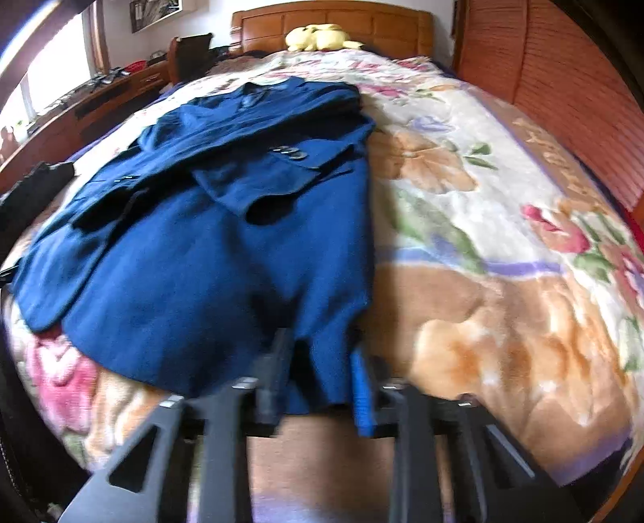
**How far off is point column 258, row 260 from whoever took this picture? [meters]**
0.142 m

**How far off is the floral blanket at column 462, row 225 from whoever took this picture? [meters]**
0.182 m

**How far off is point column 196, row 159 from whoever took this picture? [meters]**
0.194 m

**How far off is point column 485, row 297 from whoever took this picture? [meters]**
0.135 m

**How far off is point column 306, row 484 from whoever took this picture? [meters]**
0.077 m

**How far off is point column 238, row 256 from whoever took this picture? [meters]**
0.140 m

